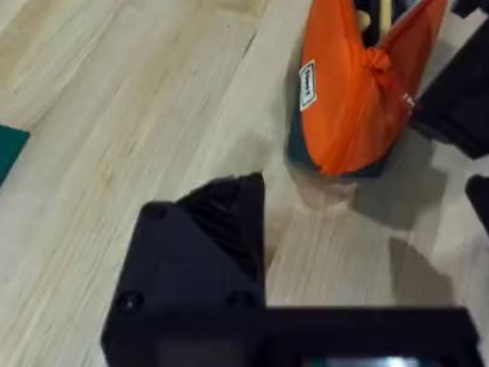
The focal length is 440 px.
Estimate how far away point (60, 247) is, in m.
0.34
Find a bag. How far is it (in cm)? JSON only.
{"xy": [360, 74], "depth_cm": 29.1}
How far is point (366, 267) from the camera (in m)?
0.33
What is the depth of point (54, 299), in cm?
32.1
